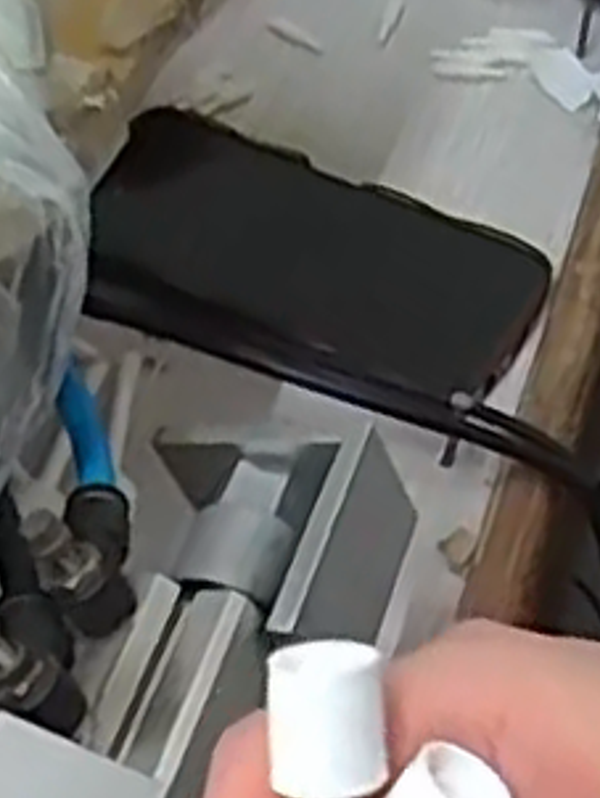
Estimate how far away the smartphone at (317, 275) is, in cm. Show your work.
Edge pixels: (92, 199), (531, 330)
Actual span across the line of sight ~ 15.7 cm
Apparent span = sqrt((531 - 92)**2 + (330 - 199)**2) = 458 px
Focal length ~ 1550 px
Distance = focal length * actual span / apparent span = 1550 * 15.7 / 458 = 53.1 cm
